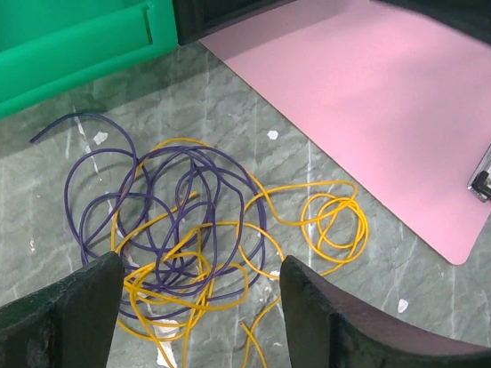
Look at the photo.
If an object sitting exactly at the photo's centre swapped places with the green bin at (71, 42), which way would that object move, right or left? -> left
With pixel x increasing to the right, is the image centre's x minus the green bin at (71, 42)'s x-coordinate positive or negative? -> positive
